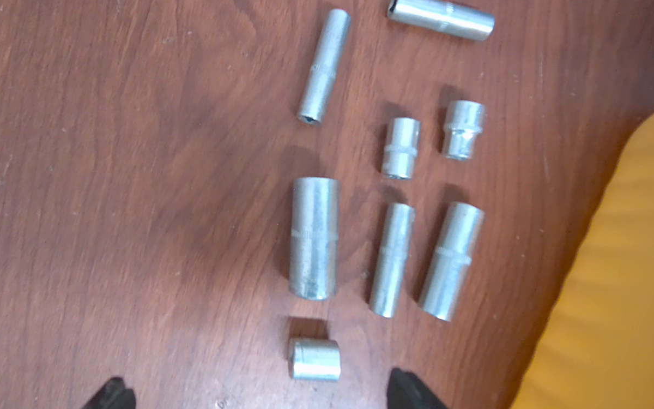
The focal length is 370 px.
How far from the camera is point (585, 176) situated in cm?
20.3

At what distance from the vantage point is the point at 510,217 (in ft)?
0.636

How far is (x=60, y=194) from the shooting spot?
0.141 m

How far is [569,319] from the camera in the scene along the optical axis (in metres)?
0.180

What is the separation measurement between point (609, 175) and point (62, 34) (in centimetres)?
26.6

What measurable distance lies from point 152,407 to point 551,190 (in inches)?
8.18

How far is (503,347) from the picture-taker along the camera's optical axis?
19.4 centimetres

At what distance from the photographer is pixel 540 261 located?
198 mm

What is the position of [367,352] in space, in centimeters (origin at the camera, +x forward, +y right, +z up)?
(17.8, 1.6, -6.2)

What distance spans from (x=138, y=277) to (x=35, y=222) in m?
0.049

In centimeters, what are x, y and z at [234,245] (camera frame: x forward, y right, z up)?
(16.0, -4.2, -1.7)

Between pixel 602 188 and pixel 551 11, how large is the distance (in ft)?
0.281

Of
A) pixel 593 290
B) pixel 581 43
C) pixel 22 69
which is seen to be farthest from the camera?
pixel 581 43

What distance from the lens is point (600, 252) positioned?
7.18 inches

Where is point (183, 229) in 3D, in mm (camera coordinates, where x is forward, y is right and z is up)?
(154, -64, -10)

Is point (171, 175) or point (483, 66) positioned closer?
point (171, 175)

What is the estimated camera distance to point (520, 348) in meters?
0.197

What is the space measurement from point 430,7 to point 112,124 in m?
0.150

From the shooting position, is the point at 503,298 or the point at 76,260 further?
the point at 503,298

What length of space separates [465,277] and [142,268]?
5.84 inches

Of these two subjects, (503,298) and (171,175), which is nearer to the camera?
(171,175)

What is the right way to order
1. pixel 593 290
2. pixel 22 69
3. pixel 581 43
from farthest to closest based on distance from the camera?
pixel 581 43, pixel 593 290, pixel 22 69

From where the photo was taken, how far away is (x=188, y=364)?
0.515 ft
